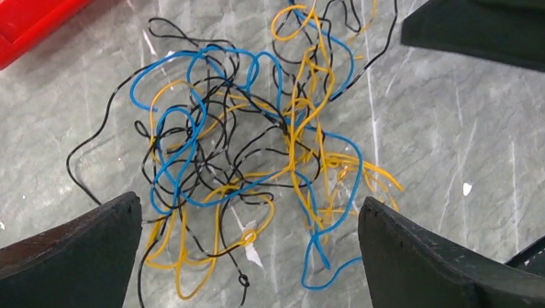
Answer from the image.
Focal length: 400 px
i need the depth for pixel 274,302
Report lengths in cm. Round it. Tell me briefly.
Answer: Maybe 27 cm.
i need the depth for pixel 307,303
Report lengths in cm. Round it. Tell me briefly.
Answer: Maybe 28 cm.
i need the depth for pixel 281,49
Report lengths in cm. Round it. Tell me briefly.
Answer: Maybe 27 cm.
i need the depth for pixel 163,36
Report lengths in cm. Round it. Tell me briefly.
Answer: Maybe 25 cm.
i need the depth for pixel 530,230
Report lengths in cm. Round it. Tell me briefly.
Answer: Maybe 33 cm.
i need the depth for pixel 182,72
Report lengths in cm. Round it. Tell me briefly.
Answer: Maybe 26 cm.
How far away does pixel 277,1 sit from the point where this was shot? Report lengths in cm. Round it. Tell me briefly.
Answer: It's 27 cm away.
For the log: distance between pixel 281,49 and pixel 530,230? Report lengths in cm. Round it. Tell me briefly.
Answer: I'd say 26 cm.
